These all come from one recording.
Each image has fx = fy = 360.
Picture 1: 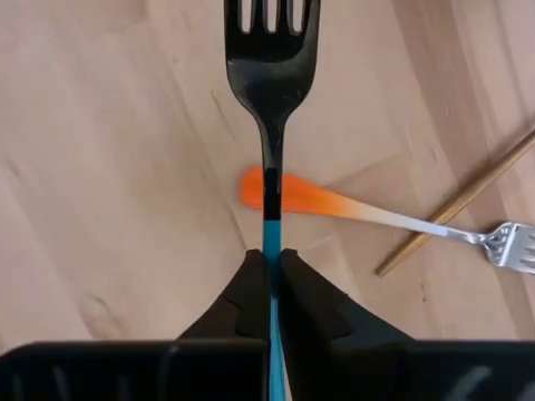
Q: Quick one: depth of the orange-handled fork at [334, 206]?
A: 0.185 metres.
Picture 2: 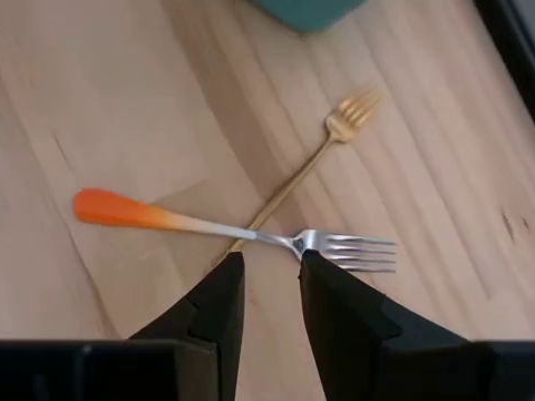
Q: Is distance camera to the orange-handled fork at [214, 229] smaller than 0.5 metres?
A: Yep.
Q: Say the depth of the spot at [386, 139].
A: 0.289 metres.
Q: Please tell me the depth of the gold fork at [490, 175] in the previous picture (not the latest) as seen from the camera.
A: 0.200 metres.
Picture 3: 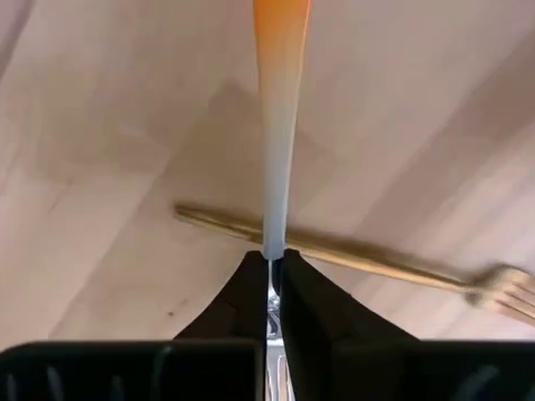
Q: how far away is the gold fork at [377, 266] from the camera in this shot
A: 0.145 metres.
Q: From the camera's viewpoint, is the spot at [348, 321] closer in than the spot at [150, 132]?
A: Yep.
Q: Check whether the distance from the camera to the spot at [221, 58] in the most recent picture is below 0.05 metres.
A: Nope.
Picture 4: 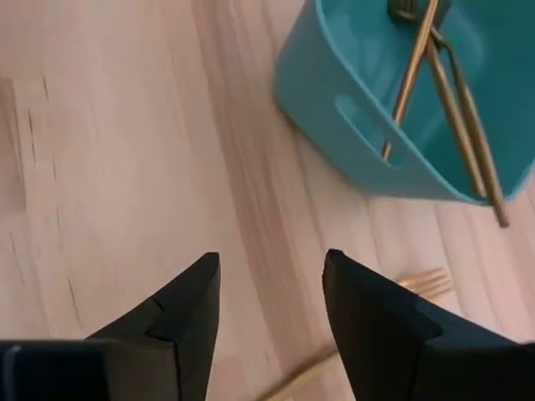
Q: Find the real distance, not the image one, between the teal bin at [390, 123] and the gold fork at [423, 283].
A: 0.139 metres.
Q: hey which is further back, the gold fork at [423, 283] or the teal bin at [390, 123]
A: The gold fork.
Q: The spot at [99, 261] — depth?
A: 0.186 metres.
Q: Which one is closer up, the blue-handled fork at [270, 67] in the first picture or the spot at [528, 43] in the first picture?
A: The blue-handled fork at [270, 67] in the first picture.
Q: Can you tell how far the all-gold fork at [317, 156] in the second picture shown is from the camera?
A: 0.263 metres.
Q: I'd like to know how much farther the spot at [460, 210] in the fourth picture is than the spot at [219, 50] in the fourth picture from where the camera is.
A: 0.050 metres.
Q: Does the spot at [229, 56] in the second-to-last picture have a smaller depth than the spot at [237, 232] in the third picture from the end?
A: Yep.
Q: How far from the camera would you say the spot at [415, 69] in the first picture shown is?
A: 0.185 metres.
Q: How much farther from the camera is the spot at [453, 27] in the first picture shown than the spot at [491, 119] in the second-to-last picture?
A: 0.062 metres.
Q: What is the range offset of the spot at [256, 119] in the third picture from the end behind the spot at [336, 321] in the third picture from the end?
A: 0.174 metres.
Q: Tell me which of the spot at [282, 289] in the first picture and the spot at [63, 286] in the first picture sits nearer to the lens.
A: The spot at [282, 289] in the first picture.
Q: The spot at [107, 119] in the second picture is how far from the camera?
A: 0.218 metres.
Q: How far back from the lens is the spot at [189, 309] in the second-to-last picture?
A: 0.136 metres.
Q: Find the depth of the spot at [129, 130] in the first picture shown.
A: 0.166 metres.
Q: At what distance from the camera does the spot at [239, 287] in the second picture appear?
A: 0.083 metres.
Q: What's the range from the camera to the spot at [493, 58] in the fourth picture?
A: 0.293 metres.
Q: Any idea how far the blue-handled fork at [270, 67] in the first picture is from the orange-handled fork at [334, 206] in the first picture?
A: 0.103 metres.
